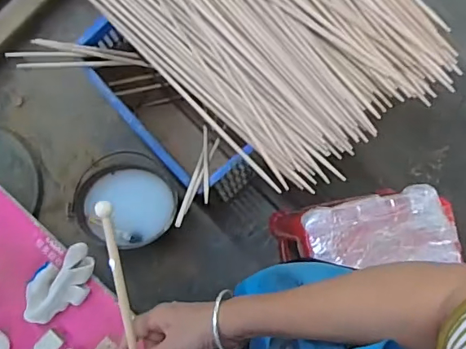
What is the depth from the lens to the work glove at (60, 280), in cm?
75.8
